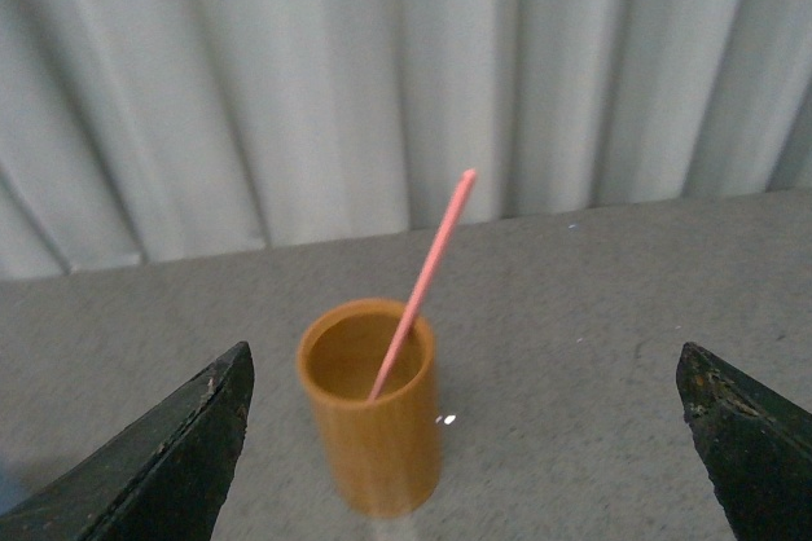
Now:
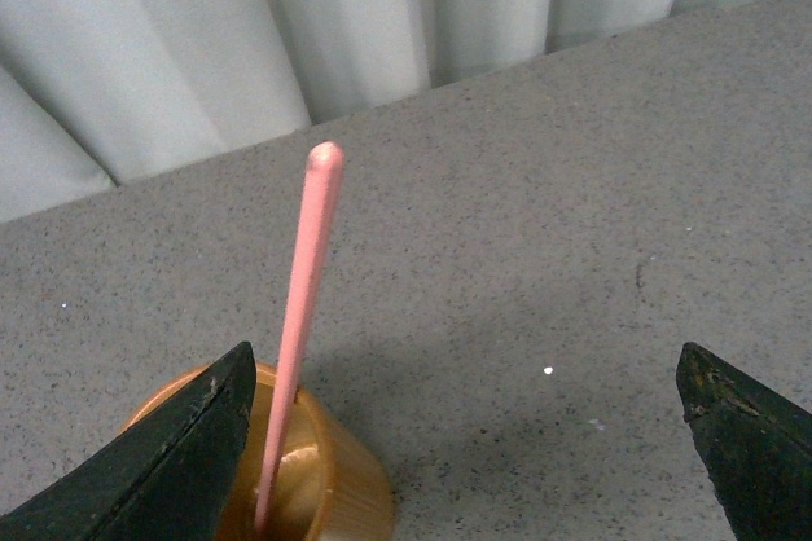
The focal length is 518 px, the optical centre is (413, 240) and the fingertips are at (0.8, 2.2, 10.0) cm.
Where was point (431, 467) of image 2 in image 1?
[472, 446]
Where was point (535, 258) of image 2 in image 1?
[562, 330]
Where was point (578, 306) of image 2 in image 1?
[590, 363]
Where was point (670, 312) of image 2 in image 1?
[658, 376]
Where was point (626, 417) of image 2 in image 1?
[618, 436]
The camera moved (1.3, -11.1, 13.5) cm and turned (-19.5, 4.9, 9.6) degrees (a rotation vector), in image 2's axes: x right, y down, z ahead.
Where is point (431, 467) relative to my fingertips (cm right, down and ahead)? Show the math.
Match in image 1: (472, 446)
Lens distortion: small
Corrected for the turn = (472, 446) rotated by (19.5, -4.9, -9.6) degrees = (442, 252)
Shift in y = 252 - 467 = -215 px
Pixels from centre = 252 - 240 = 12 px
Depth = (focal length · move down - pixels from centre · move ahead) / shift = (518 · (-11.1) - 12 · 13.5) / (-215) = (-5749.8 - 162) / (-215) = -5911.8 / (-215) = 27.5 cm
Right of the camera ≈ 1.0 cm
Down from the camera ≈ 12.2 cm
From the fingertips = (right, down, depth) - fingertips = (1.0, 12.2, 27.5) - (0.8, 2.2, 10.0) = (0.2, 10.0, 17.5) cm
If I closed now, would that point be between the fingertips? no
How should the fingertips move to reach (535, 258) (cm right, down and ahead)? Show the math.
Match in image 1: (562, 330)
Lens distortion: small
Corrected for the turn = (562, 330) rotated by (19.5, -4.9, -9.6) degrees = (514, 130)
Shift in y = 130 - 258 = -128 px
Pixels from centre = 130 - 240 = -110 px
Depth = (focal length · move down - pixels from centre · move ahead) / shift = (518 · (-11.1) - (-110) · 13.5) / (-128) = (-5749.8 - (-1485)) / (-128) = -4264.8 / (-128) = 33.3 cm
Right of the camera = (x - centre x) · depth / focal length = (535 - 413) · 33.3 / 518 = 7.8 cm
Down from the camera = (y - centre y) · depth / focal length = (258 - 240) · 33.3 / 518 = 1.2 cm
From the fingertips = (right, down, depth) - fingertips = (7.8, 1.2, 33.3) - (0.8, 2.2, 10.0) = (7.0, -1.0, 23.3) cm
If I closed now, would that point be between the fingertips? no
